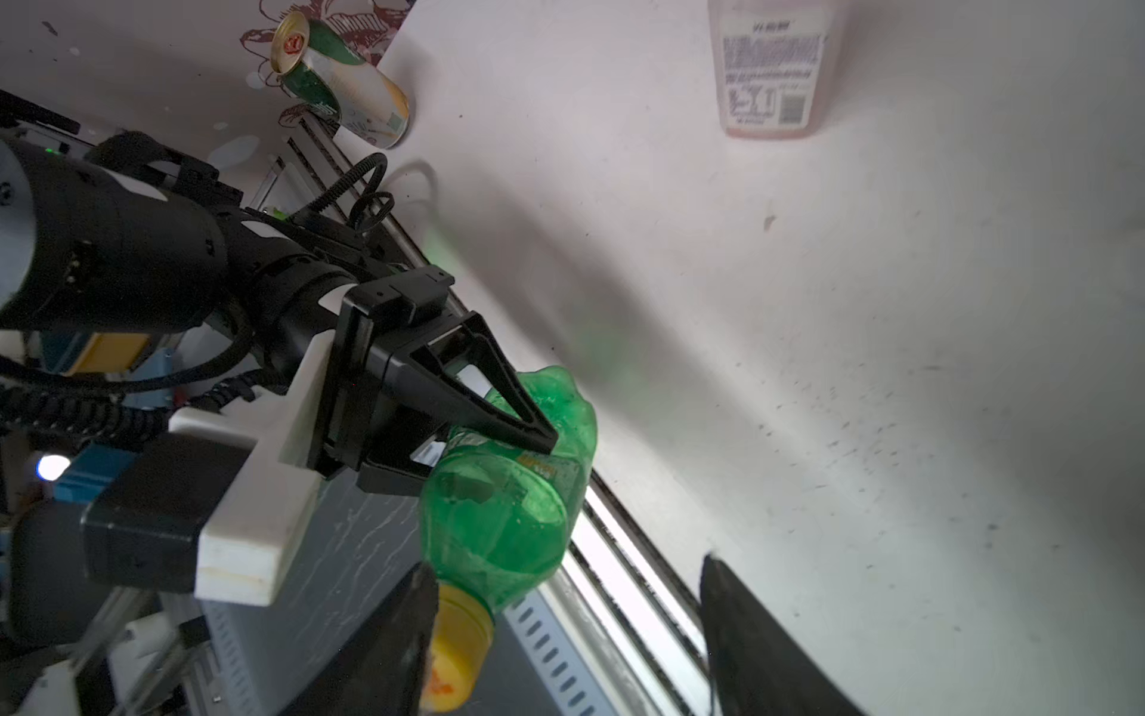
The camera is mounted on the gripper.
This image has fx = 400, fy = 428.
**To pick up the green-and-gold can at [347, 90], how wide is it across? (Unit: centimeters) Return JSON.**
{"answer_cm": 6.5}

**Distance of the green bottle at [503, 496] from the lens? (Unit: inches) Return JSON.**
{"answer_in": 6.0}

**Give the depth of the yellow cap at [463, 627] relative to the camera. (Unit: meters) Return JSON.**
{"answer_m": 0.117}

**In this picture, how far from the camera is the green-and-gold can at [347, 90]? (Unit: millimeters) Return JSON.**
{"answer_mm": 380}

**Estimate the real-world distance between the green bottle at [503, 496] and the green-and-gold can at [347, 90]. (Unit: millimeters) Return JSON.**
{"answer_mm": 408}

